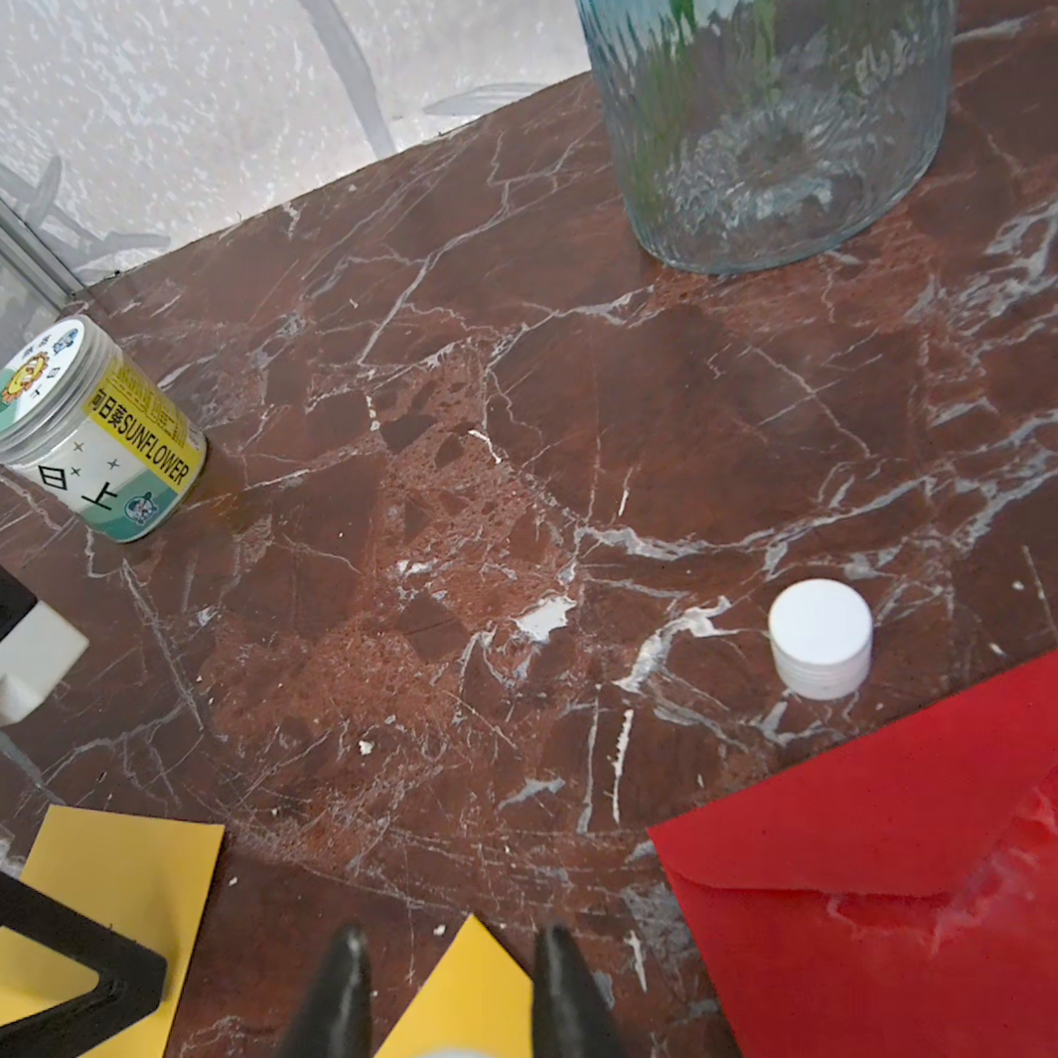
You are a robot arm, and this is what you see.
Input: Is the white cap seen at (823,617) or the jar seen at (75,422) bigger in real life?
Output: The jar.
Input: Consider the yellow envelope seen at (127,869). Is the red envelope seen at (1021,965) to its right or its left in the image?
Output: Right.
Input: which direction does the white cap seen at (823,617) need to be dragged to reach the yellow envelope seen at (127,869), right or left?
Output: Left.
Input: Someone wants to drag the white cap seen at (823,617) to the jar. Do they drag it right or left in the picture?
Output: Left.
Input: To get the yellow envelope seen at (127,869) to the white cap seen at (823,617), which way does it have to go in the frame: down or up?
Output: Up.
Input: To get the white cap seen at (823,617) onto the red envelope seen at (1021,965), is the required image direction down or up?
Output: Down.
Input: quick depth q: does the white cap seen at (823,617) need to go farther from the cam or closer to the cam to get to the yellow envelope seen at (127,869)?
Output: Farther.
